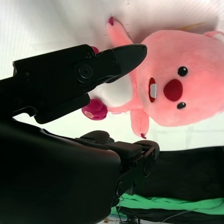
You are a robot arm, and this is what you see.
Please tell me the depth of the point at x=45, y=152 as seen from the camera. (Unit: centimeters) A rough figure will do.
6

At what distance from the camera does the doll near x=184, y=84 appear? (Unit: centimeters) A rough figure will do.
18

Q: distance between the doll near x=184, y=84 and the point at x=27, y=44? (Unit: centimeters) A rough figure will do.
22

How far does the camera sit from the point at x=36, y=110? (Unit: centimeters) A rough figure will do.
8

